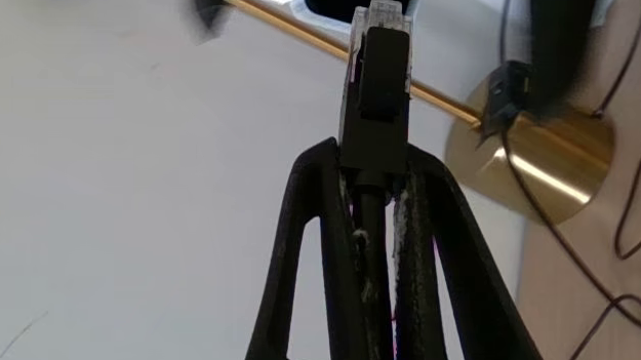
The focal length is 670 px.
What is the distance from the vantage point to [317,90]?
64.2 centimetres

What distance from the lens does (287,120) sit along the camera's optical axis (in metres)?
0.610

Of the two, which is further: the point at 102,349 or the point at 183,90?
the point at 183,90

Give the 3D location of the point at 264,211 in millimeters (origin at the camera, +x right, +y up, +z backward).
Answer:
(-47, -26, -554)

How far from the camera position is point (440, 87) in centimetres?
71.5

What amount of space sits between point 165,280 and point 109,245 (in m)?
0.048

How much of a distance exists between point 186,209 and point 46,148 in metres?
0.114

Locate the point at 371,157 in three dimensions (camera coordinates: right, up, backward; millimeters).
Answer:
(9, 4, -122)

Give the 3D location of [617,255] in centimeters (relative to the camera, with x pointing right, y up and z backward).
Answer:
(23.4, -6.0, -52.8)

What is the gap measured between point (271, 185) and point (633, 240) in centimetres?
29.3

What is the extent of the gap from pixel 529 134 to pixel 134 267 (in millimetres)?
341

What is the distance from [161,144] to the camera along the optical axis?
0.546 m

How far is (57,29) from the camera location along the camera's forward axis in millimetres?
557

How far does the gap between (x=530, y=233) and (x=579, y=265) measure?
3.52 inches

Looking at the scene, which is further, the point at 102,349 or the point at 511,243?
the point at 511,243

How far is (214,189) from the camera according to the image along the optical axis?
54.6cm

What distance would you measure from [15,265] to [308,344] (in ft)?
0.713

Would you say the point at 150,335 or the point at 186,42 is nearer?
the point at 150,335

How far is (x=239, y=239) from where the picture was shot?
533mm

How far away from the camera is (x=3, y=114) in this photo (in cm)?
50.2

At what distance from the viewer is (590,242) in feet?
1.859
